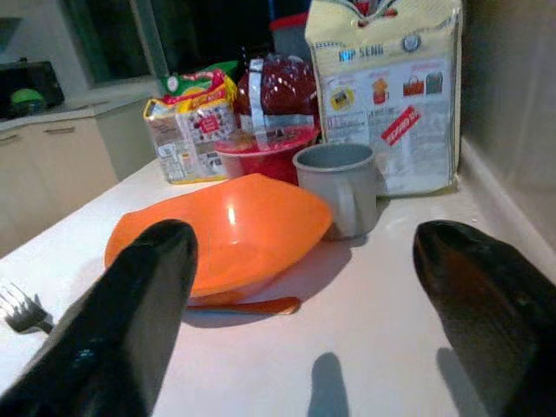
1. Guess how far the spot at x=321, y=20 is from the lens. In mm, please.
378
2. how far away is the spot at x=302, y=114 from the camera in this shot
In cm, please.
46.8
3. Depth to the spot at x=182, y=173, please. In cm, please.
56.8
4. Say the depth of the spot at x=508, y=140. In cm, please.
29.6
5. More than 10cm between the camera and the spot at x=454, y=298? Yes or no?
No
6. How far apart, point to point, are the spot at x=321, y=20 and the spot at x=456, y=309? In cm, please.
37.1
